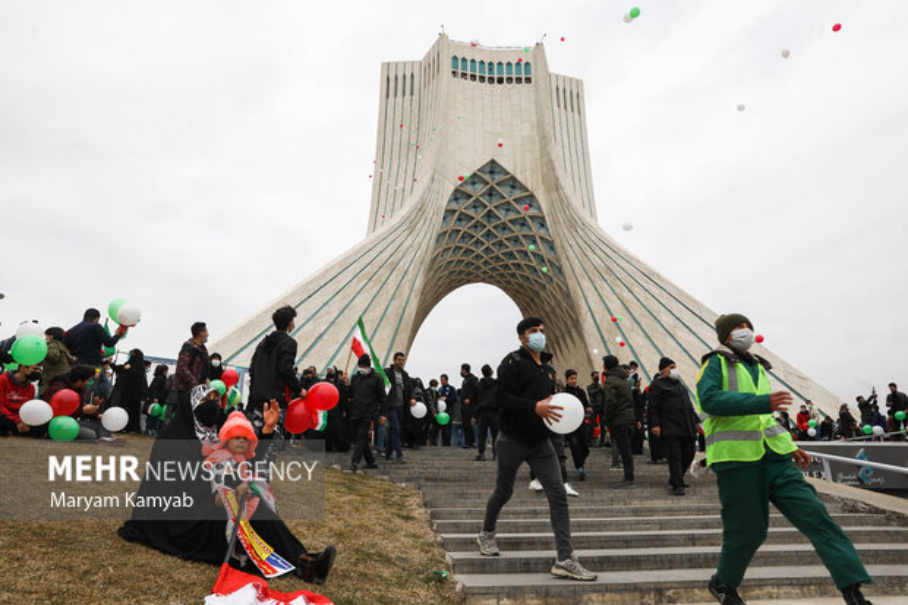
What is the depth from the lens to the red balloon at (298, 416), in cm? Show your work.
Edge pixels: (299, 398), (299, 434)
Physical size across the line of sight ~ 21.6 cm
Size in pixels = 434 - 398 = 36 px
Focal length ~ 590 px
Depth = focal length * physical size / size in pixels = 590 * 21.6 / 36 = 354.0 cm
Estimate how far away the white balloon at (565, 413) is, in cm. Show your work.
Edge pixels: (563, 392), (563, 435)
Physical size across the line of sight ~ 21.7 cm
Size in pixels = 435 - 392 = 43 px
Depth = focal length * physical size / size in pixels = 590 * 21.7 / 43 = 297.7 cm
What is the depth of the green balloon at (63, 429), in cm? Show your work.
Edge pixels: (48, 428), (79, 428)
Physical size across the line of sight ~ 22.4 cm
Size in pixels = 79 - 48 = 31 px
Depth = focal length * physical size / size in pixels = 590 * 22.4 / 31 = 426.3 cm
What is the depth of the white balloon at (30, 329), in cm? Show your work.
Edge pixels: (14, 335), (43, 331)
Physical size across the line of sight ~ 23.4 cm
Size in pixels = sqrt((43 - 14)**2 + (335 - 331)**2) = 29 px
Depth = focal length * physical size / size in pixels = 590 * 23.4 / 29 = 476.1 cm
